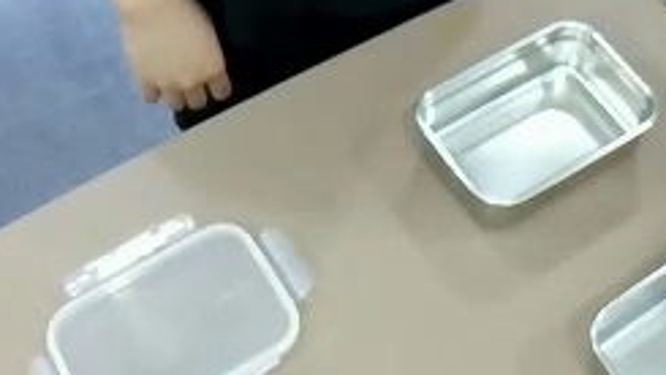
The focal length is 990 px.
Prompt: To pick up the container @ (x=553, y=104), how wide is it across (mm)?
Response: 124

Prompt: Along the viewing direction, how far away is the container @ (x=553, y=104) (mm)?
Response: 866

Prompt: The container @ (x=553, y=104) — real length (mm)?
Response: 180

